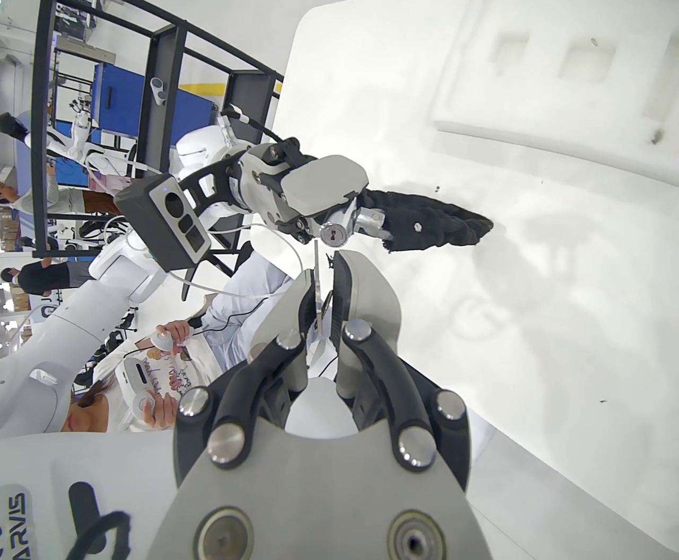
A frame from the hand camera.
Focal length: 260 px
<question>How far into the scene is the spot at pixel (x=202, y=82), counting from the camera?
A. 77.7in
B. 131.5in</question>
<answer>A. 77.7in</answer>
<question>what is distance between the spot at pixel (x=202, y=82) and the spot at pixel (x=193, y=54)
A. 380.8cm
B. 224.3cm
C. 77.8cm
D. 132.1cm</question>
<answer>D. 132.1cm</answer>
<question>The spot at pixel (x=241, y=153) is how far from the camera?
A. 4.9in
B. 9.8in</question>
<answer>B. 9.8in</answer>
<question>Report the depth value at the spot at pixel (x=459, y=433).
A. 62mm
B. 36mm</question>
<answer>A. 62mm</answer>
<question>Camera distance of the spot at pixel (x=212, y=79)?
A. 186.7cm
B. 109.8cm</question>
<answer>A. 186.7cm</answer>
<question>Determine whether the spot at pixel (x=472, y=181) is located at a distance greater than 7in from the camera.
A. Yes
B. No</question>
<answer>A. Yes</answer>
